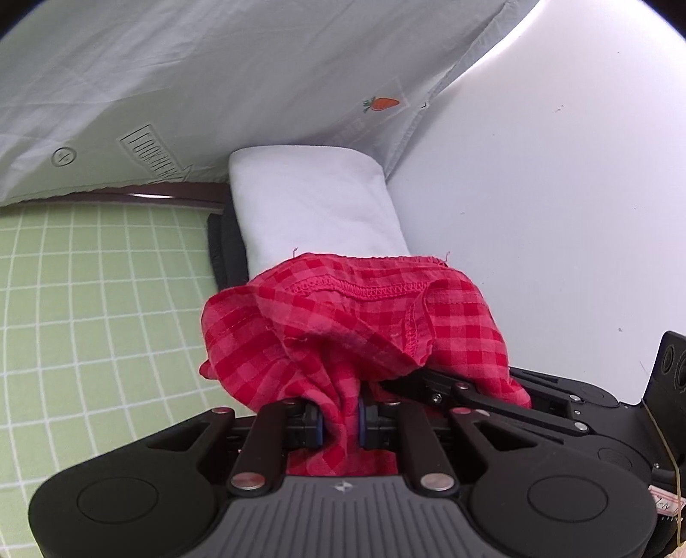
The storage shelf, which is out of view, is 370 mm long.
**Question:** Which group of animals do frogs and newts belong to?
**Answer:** Amphibians

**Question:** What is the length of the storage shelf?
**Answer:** The storage shelf is 370 mm long.

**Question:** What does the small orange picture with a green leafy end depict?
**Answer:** It depicts a carrot.

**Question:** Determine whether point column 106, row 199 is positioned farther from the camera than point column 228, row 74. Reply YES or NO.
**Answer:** YES.

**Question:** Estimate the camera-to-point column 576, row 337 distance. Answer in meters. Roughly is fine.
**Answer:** 0.34 m.

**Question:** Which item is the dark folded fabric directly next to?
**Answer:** The dark folded fabric is next to the white folded fabric.

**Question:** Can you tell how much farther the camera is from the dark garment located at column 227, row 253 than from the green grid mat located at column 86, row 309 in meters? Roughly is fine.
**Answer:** 0.12 m.

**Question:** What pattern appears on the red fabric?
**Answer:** A checked pattern

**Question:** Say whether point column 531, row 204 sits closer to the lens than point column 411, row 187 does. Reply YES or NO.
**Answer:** YES.

